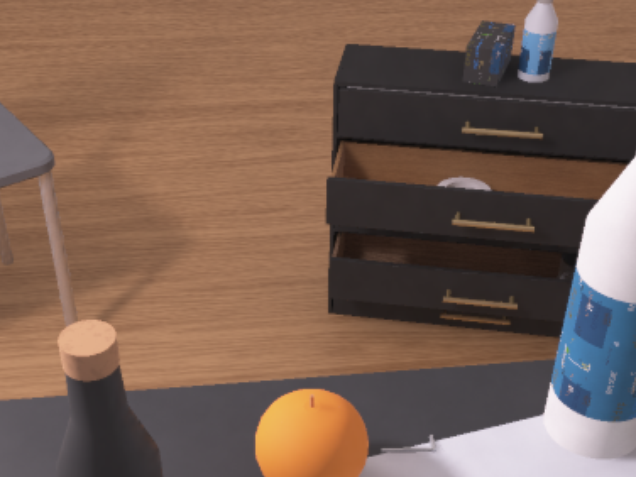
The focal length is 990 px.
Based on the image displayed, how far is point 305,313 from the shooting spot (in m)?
2.254

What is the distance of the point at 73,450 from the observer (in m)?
0.533

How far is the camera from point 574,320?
0.714 meters

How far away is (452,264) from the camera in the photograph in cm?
221.0

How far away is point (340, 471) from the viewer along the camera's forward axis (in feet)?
2.222
